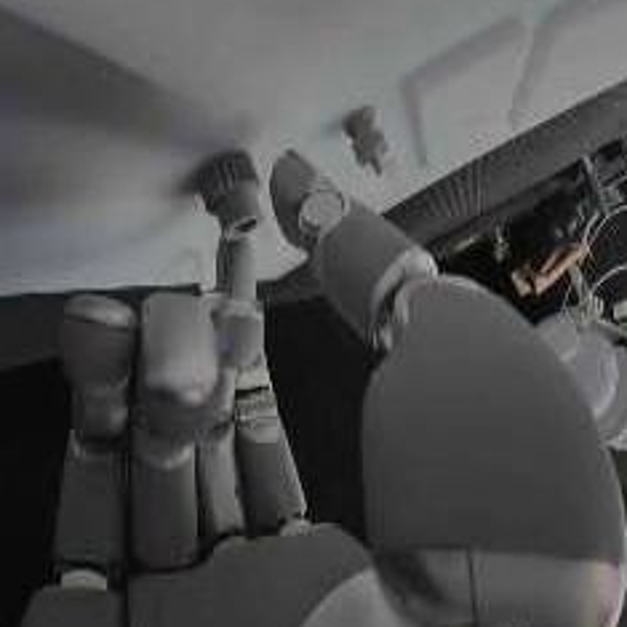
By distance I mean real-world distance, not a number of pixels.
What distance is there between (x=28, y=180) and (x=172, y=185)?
5.2cm

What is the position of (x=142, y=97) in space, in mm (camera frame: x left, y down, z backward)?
(42, -44, -78)

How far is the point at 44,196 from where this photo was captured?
0.086 metres

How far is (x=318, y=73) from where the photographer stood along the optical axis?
100 mm

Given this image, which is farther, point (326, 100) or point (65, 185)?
point (326, 100)

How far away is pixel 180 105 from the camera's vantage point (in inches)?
3.42

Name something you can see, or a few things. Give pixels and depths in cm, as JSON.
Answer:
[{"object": "small round peg", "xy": [233, 180], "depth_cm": 12.2}]

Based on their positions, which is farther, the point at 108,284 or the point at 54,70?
the point at 108,284

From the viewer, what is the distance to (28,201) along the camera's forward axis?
8.3cm

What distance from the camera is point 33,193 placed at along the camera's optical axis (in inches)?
3.22

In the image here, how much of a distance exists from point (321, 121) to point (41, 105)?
0.311ft

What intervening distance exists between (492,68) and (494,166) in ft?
0.794

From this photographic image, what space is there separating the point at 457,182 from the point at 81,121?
33.8cm

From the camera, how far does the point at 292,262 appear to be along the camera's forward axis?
0.317 metres

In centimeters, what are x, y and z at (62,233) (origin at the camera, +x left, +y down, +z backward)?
(8.8, -2.3, -10.7)

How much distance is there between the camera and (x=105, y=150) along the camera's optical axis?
8.6cm

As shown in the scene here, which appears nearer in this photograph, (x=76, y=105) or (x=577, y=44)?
(x=76, y=105)

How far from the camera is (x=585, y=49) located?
0.429 feet
